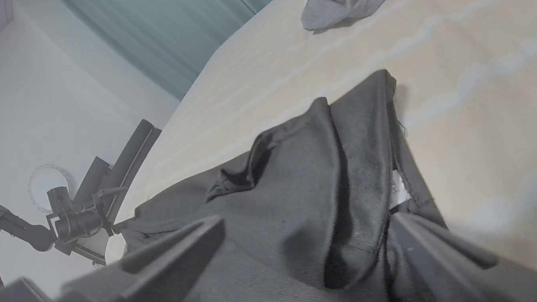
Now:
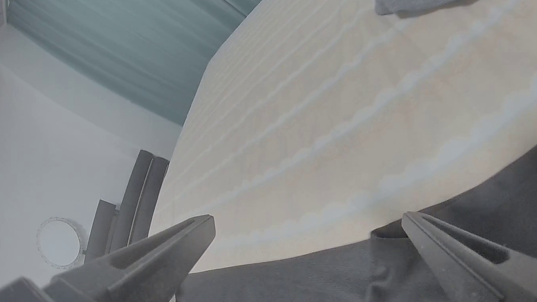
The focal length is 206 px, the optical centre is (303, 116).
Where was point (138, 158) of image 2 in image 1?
[138, 126]
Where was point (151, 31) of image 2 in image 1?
[169, 12]
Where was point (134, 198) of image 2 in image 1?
[127, 162]
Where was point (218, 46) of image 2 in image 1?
[227, 35]
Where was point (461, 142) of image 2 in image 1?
[289, 111]
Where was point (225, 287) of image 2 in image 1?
[165, 201]
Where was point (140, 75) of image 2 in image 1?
[153, 49]
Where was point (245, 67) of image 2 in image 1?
[232, 57]
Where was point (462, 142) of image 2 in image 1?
[289, 111]
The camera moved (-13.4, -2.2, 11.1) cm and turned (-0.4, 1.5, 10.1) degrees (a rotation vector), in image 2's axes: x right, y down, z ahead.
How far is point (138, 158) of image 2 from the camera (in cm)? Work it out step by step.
Same point in image 1: (138, 126)
Lens distortion: too large to triangulate
Depth ≈ 176.2 cm
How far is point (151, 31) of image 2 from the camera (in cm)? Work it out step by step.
Same point in image 1: (169, 12)
Lens distortion: too large to triangulate
Depth ≈ 131.9 cm
